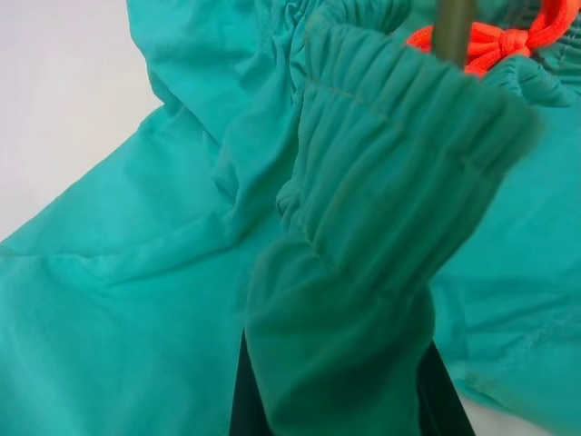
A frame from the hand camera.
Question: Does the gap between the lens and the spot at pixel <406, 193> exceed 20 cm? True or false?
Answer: false

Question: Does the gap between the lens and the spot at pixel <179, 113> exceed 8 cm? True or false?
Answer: true

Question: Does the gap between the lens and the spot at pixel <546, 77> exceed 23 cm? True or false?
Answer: false

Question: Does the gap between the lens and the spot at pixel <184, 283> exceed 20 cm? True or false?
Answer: false

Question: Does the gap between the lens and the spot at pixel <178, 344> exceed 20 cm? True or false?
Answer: false

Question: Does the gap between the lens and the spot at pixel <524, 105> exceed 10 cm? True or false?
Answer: false

